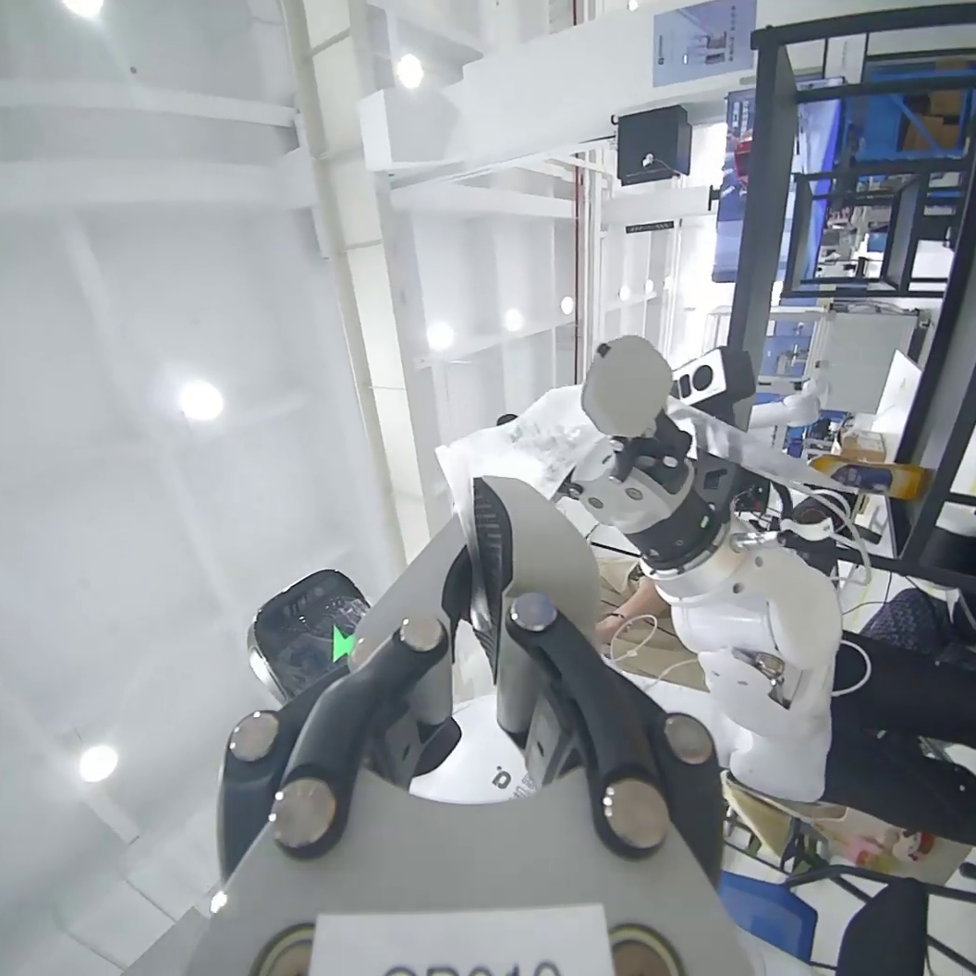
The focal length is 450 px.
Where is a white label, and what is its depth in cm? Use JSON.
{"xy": [523, 940], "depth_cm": 4.7}
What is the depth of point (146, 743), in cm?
398.7
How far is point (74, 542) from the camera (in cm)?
325.1
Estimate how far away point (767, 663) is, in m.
0.31
